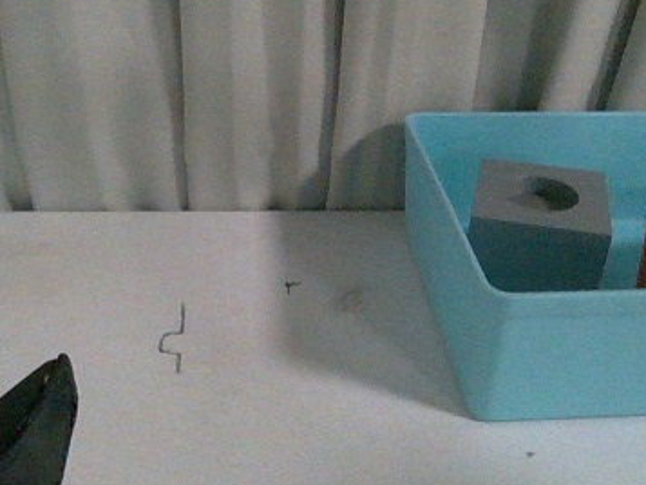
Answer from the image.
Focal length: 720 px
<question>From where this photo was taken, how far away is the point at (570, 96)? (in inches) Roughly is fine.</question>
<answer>roughly 23 in</answer>
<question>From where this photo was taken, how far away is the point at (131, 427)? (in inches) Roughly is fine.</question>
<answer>roughly 17 in</answer>
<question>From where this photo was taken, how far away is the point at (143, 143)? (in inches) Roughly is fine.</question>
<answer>roughly 23 in</answer>
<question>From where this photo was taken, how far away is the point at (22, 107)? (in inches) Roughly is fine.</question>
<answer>roughly 22 in</answer>
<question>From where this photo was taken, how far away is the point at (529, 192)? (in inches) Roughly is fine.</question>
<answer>roughly 20 in</answer>
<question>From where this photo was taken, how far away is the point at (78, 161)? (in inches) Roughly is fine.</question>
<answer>roughly 23 in</answer>
